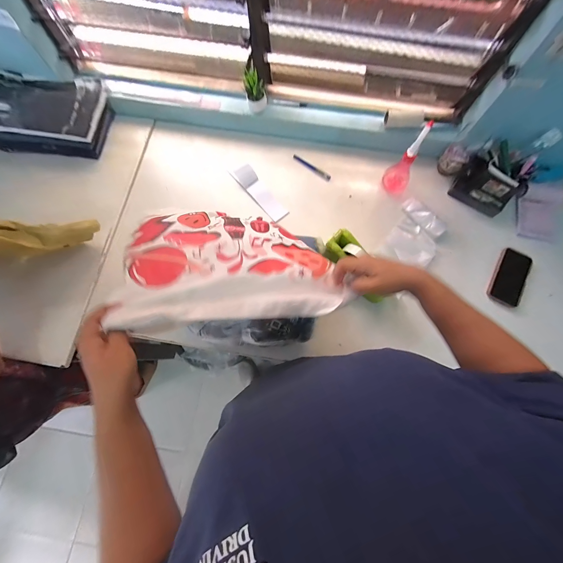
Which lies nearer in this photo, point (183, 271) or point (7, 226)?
point (183, 271)

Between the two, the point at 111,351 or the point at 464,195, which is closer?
the point at 111,351

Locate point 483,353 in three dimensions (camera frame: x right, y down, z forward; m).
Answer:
(0.289, 0.103, 0.373)

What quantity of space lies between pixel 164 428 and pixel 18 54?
142.4cm

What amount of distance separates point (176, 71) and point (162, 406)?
4.457 feet

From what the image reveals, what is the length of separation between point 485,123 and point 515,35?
0.168 m

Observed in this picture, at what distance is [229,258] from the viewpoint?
0.464 meters

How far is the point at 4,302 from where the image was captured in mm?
631

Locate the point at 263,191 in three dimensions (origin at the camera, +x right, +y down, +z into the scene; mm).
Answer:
(-55, -273, 789)

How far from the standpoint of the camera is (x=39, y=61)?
72.8cm

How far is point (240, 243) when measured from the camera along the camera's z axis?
490mm

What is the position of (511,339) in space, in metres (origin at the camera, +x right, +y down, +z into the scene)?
(0.318, 0.080, 0.360)

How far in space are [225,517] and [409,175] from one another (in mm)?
843

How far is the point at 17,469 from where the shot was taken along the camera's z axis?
1.166 m

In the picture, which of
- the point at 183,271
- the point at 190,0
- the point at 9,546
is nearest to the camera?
the point at 183,271

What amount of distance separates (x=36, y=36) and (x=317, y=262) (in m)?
0.964

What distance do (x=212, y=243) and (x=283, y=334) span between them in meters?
0.237

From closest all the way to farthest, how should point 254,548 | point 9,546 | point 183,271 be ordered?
point 254,548 → point 183,271 → point 9,546

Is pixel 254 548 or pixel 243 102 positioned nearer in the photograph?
pixel 254 548

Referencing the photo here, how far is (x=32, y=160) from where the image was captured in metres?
0.788

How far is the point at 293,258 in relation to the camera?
49.4 cm

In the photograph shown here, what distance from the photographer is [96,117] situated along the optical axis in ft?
2.537

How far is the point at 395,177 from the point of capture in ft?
2.507
